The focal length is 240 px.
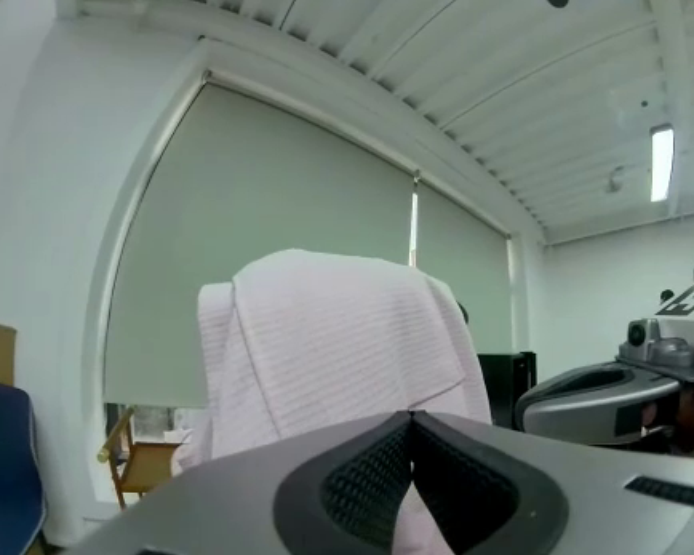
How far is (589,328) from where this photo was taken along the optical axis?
7.256 feet

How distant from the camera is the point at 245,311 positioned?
143mm

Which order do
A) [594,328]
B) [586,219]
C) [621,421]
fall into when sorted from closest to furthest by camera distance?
[621,421] → [594,328] → [586,219]

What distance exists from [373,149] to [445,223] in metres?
0.942

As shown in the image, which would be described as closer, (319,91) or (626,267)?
(319,91)

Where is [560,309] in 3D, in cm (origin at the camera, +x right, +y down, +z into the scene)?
(308.2, 44.7, 263.5)

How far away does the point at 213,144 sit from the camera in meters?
1.300

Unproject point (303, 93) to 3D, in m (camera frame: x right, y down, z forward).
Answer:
(-0.353, -1.234, 1.474)

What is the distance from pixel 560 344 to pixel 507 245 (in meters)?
1.706

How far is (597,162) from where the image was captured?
1508mm

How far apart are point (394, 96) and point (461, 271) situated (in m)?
1.643

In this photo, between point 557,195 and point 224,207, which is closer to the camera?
point 224,207

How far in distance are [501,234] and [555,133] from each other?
1.463m

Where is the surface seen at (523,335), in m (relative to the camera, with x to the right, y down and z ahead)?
(2.086, 0.692, 2.335)

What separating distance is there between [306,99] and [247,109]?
1.289ft

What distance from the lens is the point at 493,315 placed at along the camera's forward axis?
229.9 cm

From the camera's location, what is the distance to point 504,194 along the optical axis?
7.801 ft

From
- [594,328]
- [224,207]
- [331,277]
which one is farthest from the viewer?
[594,328]

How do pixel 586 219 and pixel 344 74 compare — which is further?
pixel 586 219

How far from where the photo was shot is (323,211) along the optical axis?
1.575 meters

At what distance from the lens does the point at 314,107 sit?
5.094ft

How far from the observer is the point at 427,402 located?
152 mm

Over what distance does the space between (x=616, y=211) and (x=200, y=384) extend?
15.357 feet
